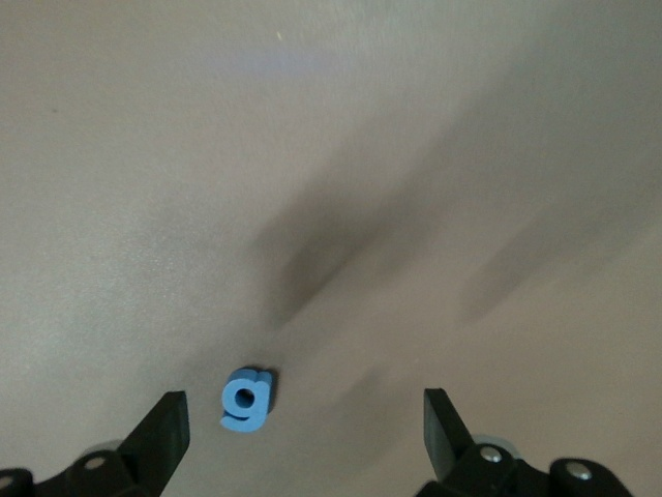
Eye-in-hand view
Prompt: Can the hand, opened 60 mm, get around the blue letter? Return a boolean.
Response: true

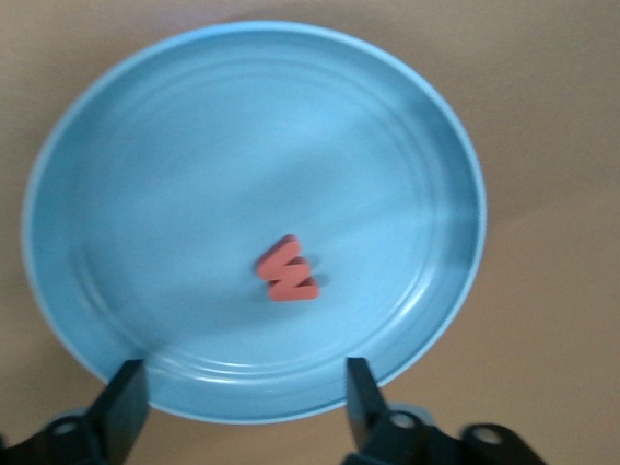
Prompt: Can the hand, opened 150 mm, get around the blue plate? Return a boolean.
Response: false

